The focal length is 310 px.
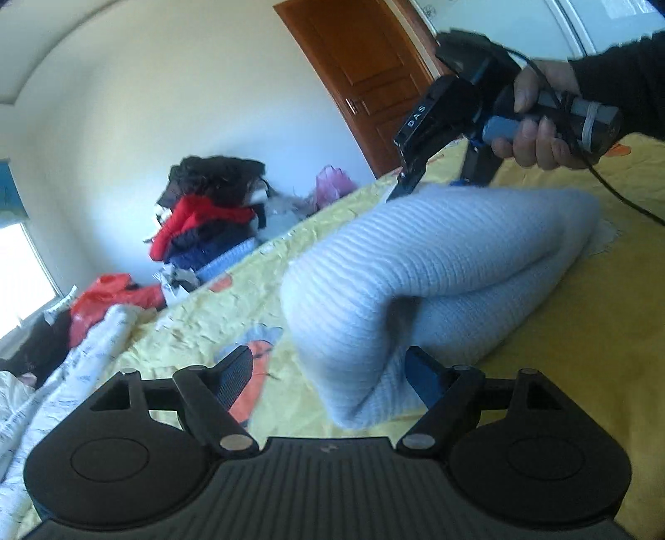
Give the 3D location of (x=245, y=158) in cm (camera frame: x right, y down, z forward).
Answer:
(-66.4, -95.3, 230.6)

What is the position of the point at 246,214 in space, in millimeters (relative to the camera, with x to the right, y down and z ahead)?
(-529, -405, 1955)

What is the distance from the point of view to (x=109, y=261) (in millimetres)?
2422

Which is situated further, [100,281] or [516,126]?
[100,281]

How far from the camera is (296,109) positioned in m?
2.222

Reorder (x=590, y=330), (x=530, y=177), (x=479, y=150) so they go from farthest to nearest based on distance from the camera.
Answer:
(x=530, y=177), (x=479, y=150), (x=590, y=330)

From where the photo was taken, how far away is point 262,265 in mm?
650

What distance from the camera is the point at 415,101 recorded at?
2.262 meters

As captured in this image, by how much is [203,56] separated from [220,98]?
0.454 m

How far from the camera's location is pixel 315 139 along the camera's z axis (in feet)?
7.600

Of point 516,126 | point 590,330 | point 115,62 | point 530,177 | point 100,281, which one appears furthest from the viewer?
point 115,62

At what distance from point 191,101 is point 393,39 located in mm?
1783

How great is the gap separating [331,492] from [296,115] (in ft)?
8.446

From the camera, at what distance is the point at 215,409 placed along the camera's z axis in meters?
0.074

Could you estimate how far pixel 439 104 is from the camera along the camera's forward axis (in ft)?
0.690

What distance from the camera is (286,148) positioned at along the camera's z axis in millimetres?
2319

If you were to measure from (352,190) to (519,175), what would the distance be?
200.5 centimetres

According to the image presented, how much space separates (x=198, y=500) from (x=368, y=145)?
2.587 metres

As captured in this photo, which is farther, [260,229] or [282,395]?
[260,229]

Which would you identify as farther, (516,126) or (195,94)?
(195,94)

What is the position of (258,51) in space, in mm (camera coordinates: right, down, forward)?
(-571, -1849, 2013)

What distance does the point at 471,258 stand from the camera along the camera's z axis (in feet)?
0.399

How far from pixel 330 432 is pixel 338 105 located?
2.536 meters
